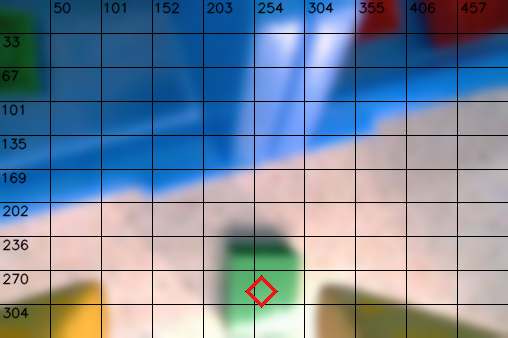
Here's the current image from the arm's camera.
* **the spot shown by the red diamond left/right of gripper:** right
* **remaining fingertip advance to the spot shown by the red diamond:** 0.070 m
